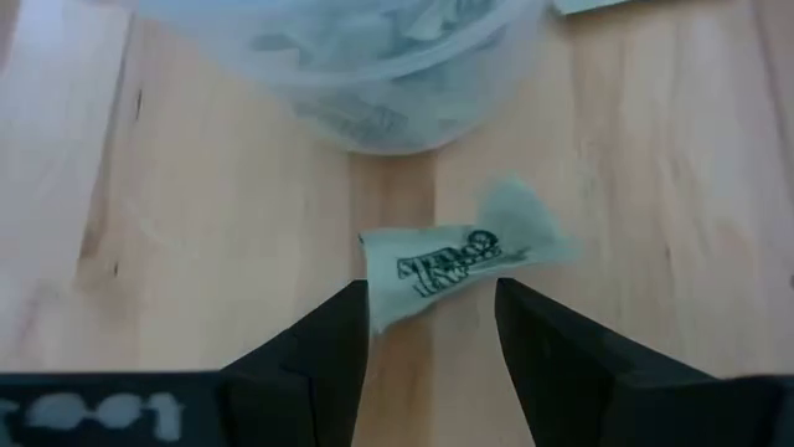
After a 20 millimetres push forward along its pointing axis, is the end effector still shy of the pale green-and-white wrapper @ (426, 261)? Answer yes or no.
No

Homework: in the wrist camera image, how far above or below the gripper axis is the pale green-and-white wrapper @ (426, 261)? Answer in mm. Tell me briefly.
7 millimetres up.

How far do the fingertips need to slide left or right to match up with the pale green-and-white wrapper @ (426, 261)? Answer in mm. Tell me briefly.
Estimate: 3 millimetres to the left.

